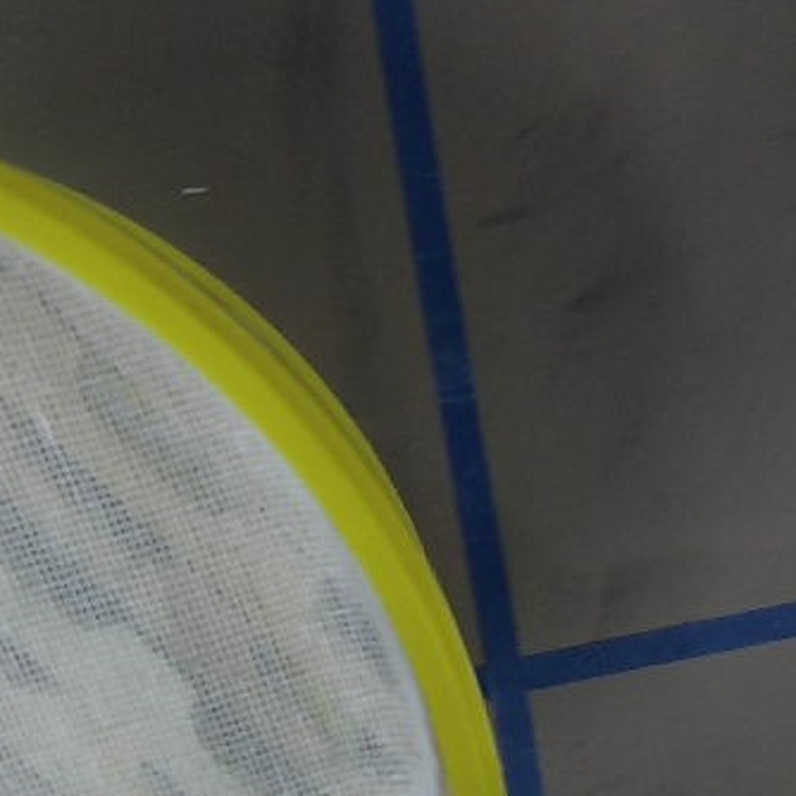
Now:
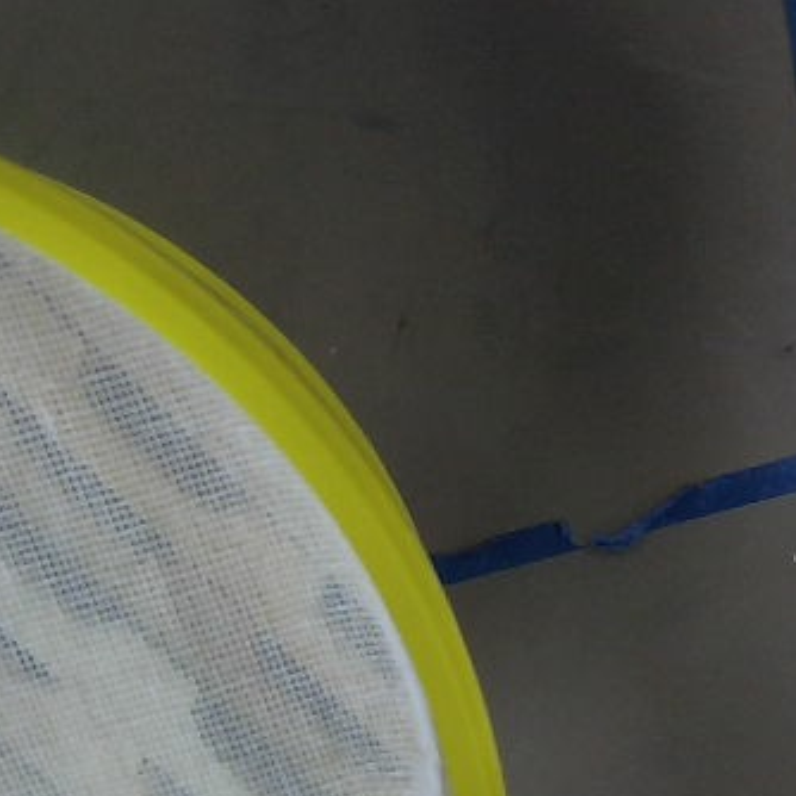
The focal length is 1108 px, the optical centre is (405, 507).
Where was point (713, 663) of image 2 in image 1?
out of view
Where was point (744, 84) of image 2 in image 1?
out of view
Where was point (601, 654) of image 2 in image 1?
out of view
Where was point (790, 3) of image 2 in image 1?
out of view
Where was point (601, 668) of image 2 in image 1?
out of view
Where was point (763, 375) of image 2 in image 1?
out of view
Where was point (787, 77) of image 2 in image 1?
out of view
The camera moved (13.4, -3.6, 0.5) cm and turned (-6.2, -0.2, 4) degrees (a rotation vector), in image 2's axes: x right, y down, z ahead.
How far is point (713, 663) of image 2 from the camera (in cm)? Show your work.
Match in image 1: out of view, so can't triangulate
Estimated depth ≈ 30.9 cm
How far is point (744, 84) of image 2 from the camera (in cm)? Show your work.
Match in image 1: out of view, so can't triangulate
Estimated depth ≈ 26.9 cm
